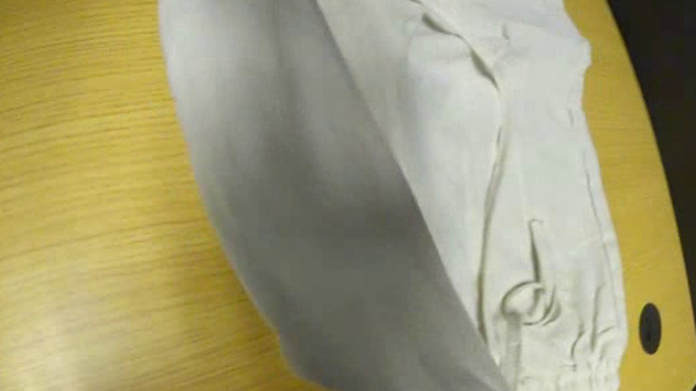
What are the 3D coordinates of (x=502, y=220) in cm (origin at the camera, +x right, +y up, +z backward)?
(9.3, -1.6, -24.5)

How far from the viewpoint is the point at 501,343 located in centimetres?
22.1

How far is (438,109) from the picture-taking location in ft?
0.80

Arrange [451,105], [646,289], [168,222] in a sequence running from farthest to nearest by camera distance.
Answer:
1. [646,289]
2. [451,105]
3. [168,222]

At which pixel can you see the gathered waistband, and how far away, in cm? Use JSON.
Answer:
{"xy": [567, 345], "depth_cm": 24.5}

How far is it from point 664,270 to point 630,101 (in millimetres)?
230

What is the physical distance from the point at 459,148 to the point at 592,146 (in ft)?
0.53

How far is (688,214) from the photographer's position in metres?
0.38

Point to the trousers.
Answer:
(326, 157)

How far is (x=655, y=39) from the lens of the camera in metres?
0.38

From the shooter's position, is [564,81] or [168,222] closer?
[168,222]

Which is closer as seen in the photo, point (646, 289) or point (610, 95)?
point (646, 289)

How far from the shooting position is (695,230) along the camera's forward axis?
1.237ft

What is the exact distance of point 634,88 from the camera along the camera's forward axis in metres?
0.42

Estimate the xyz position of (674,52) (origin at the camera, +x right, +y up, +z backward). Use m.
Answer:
(0.349, 0.209, -0.363)

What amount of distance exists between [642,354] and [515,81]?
12.12 inches

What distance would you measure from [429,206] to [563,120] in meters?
0.17

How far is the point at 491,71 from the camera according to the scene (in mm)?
264

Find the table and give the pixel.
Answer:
[63, 224]

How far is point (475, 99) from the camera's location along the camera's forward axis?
256mm
